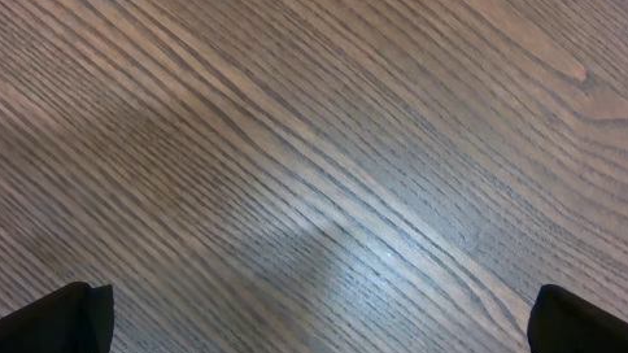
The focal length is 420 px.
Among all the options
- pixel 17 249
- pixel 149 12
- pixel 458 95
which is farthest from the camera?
pixel 458 95

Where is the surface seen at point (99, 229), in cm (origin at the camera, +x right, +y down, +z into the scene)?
(-8.8, 2.1, 17.0)

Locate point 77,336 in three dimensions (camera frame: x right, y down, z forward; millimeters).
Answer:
(-47, 32, 84)

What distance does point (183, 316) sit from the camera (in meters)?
0.173

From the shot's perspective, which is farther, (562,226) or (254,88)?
(562,226)

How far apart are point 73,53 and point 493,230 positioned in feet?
0.677

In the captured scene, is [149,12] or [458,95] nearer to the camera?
[149,12]

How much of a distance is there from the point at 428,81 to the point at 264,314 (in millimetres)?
133

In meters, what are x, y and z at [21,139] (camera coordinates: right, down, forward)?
(-0.120, -0.015, 0.168)

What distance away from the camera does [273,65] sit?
0.192m

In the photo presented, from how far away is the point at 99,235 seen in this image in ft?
0.557

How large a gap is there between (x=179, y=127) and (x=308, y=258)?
3.13 inches

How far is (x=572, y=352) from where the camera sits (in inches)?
3.19

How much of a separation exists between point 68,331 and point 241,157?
0.367 ft

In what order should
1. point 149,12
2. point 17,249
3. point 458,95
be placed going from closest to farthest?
point 17,249, point 149,12, point 458,95

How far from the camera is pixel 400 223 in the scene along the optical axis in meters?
0.195

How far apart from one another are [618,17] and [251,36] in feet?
0.676

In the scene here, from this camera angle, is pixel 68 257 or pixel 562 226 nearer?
pixel 68 257

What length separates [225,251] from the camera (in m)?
0.178

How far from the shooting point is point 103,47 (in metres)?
0.178

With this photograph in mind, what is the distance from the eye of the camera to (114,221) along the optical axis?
0.172 metres

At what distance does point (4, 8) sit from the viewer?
0.172 m

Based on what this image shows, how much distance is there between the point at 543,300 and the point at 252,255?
0.117m
